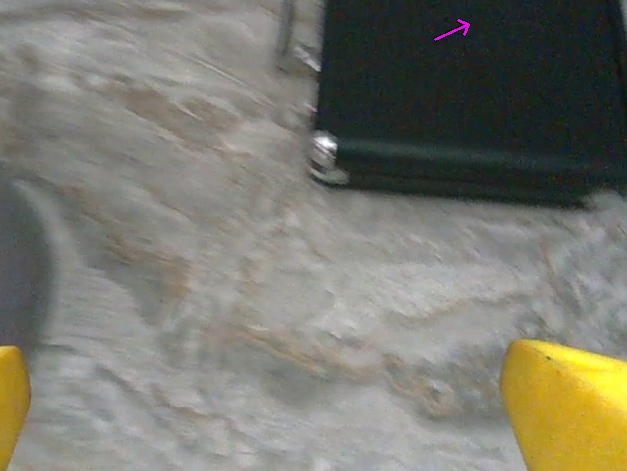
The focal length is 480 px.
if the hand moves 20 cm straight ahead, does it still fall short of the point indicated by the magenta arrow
yes

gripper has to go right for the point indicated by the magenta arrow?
yes

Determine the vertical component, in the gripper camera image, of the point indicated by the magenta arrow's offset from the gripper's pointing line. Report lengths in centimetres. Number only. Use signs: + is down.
-3.3

